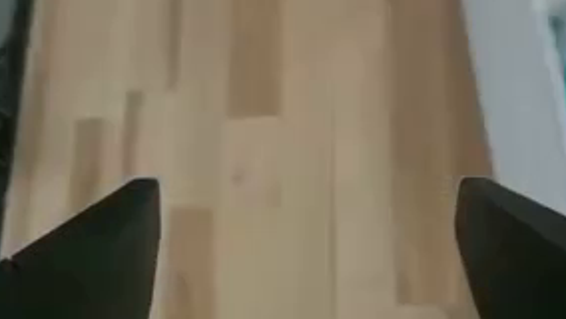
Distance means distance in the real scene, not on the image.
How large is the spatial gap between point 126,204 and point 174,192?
441 mm

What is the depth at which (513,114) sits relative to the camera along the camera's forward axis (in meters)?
0.404

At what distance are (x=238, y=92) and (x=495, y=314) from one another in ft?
1.499

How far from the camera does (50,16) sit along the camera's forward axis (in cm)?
57.6

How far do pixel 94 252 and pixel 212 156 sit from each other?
458 millimetres

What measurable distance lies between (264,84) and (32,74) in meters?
0.210

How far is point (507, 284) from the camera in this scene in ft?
0.305

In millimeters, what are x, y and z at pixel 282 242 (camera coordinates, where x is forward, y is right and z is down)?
(511, -2, 63)

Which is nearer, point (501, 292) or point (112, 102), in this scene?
point (501, 292)

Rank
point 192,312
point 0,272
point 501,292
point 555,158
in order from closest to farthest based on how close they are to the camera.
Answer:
point 0,272 < point 501,292 < point 555,158 < point 192,312

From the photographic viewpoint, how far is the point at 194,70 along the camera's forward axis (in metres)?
0.551

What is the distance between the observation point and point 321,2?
0.555m

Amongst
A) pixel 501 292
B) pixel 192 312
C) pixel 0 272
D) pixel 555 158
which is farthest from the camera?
pixel 192 312

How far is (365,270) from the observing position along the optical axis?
1.645 feet

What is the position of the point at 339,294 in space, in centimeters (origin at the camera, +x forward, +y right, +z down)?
(49.9, 4.1, 9.9)

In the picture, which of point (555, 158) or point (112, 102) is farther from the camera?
point (112, 102)

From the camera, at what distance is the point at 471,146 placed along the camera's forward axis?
0.515 metres

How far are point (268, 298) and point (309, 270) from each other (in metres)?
0.038

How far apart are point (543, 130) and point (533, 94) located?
2.4 centimetres

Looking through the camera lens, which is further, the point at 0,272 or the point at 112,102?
the point at 112,102

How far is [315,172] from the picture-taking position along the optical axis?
52.2 cm

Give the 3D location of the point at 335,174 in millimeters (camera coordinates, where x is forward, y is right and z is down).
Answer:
(520, 41, 11)

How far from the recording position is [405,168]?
516 millimetres
